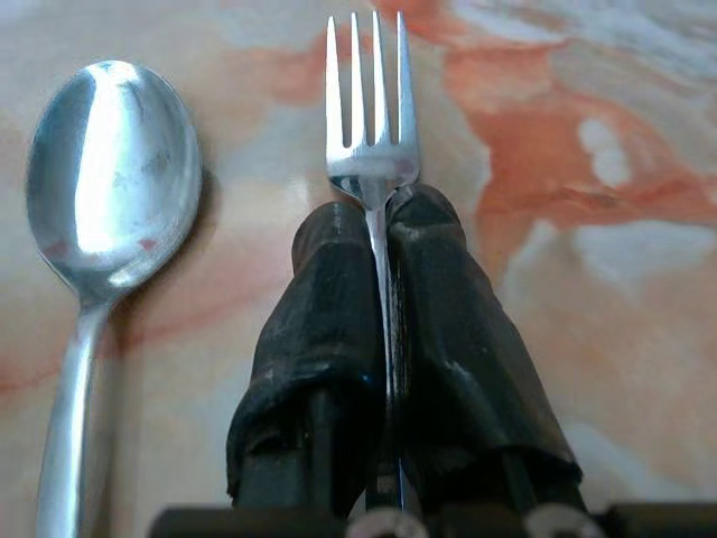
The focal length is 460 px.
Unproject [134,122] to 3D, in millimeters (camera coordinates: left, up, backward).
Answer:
(52, 33, -107)

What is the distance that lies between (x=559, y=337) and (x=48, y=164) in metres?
0.121

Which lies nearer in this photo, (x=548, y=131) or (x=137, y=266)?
(x=137, y=266)

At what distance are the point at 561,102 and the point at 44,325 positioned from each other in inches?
5.81

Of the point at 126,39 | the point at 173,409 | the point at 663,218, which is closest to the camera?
the point at 173,409

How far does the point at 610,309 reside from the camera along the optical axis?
100 millimetres

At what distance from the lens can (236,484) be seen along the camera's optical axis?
66 mm

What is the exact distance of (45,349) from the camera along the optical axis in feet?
0.316

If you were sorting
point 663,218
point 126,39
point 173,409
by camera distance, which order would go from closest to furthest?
point 173,409 < point 663,218 < point 126,39

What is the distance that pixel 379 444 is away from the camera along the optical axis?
0.074 m

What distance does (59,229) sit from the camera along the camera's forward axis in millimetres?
101

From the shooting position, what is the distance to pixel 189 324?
0.097 meters

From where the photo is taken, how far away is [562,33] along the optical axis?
153 millimetres

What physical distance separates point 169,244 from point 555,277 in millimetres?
88

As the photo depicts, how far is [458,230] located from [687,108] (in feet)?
0.295

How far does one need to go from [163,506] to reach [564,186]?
115 millimetres

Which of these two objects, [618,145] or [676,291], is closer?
[676,291]

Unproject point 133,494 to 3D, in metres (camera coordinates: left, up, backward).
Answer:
(0.040, -0.041, -0.081)

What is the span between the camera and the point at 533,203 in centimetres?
11.5

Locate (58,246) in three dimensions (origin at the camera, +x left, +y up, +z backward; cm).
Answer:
(6.6, 0.4, -10.0)

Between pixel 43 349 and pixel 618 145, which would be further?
pixel 618 145

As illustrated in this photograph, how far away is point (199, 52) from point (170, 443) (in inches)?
4.86

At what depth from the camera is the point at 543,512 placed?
0.186 ft
